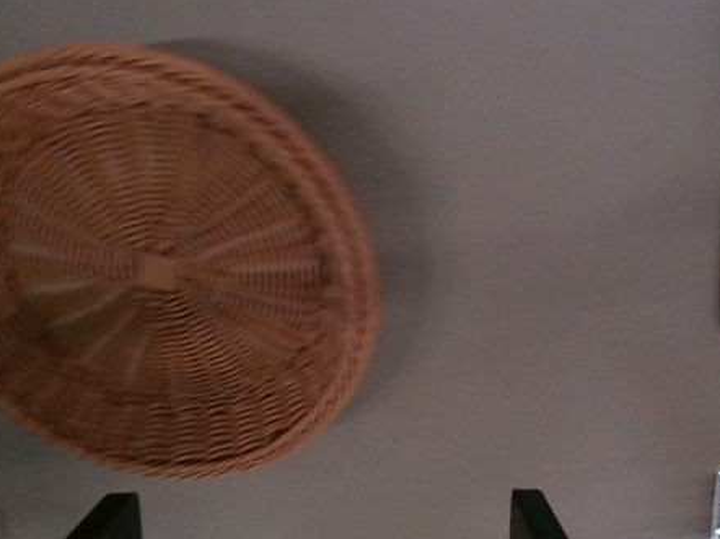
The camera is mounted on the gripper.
[request] The round reddish-brown wicker basket at (137, 254) to the spot at (271, 262), how far? Round it. Spell it out.
[reply] nine centimetres
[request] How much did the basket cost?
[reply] I can't tell the basket's price from a photo.
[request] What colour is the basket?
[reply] The basket is reddish-brown.
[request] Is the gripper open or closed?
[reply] The gripper is open, with its two fingers wide apart.
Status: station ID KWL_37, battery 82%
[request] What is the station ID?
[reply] KWL_37
